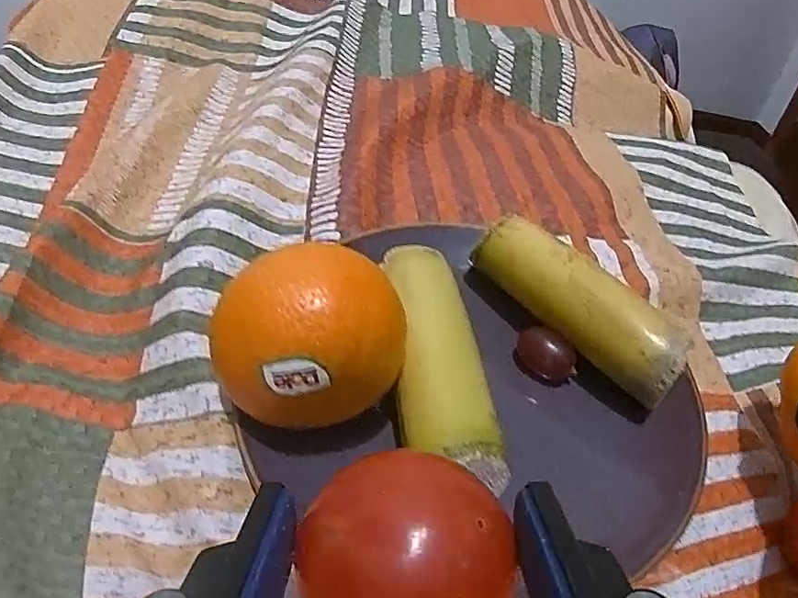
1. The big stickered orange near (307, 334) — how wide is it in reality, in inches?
2.5 inches
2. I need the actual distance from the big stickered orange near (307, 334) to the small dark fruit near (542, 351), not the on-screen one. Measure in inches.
4.4 inches
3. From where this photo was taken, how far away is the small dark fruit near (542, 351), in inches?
9.2 inches
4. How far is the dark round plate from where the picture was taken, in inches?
8.5 inches
